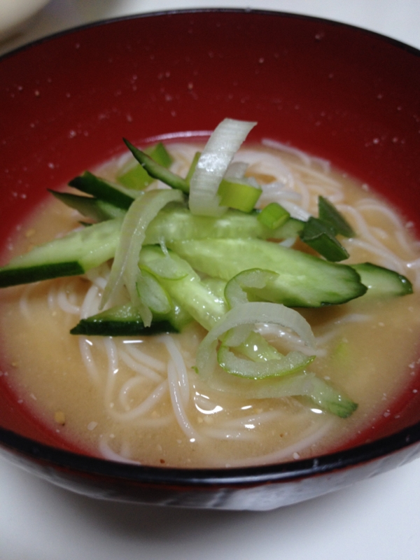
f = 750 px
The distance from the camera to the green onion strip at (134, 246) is 0.185 m.
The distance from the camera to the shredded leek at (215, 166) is 0.196 m.
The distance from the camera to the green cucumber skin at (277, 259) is 0.192 m.
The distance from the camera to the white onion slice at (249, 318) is 0.173 m.
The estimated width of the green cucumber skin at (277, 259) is 0.014 m.
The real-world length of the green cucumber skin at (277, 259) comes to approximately 0.052 m.
